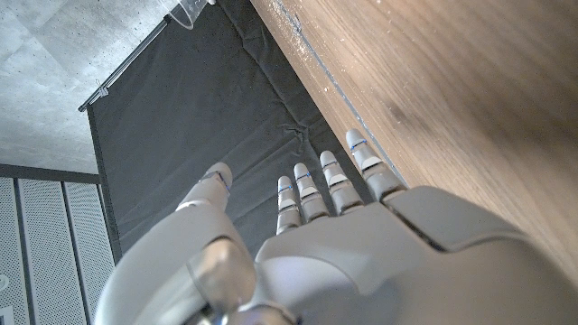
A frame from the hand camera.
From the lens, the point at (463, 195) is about 16 centimeters away.
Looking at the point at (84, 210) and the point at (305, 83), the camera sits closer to the point at (305, 83).
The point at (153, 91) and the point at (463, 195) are 102 centimeters apart.
